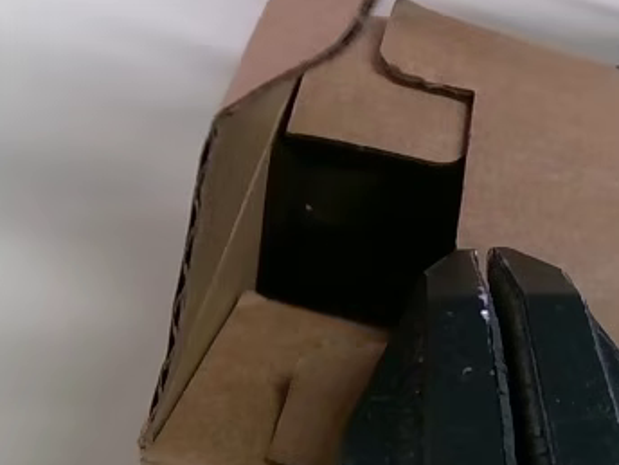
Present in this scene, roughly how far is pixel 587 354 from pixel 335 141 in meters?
0.065

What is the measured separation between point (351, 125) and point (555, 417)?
0.239 ft

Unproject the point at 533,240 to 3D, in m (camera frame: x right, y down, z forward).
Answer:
(0.036, 0.001, 0.110)

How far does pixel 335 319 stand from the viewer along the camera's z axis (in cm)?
9.8

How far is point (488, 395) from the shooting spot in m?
0.062

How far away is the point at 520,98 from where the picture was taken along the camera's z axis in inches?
5.11

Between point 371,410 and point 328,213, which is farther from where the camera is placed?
point 328,213

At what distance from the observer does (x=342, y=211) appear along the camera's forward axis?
0.125m

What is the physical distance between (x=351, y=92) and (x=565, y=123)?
41 mm

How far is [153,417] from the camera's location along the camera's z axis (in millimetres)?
87

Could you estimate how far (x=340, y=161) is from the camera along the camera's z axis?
123 millimetres

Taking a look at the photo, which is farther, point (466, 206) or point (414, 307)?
point (466, 206)

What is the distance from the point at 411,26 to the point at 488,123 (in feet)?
0.087

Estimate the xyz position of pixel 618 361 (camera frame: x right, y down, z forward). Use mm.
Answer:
(30, 12, 65)

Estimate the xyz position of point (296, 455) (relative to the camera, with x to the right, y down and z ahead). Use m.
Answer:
(-0.001, 0.026, 0.084)

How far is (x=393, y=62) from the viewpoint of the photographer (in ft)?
0.421

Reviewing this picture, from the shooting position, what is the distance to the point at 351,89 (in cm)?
12.7

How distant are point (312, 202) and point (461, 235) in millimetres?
28

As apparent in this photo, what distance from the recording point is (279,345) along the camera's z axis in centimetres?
9.4
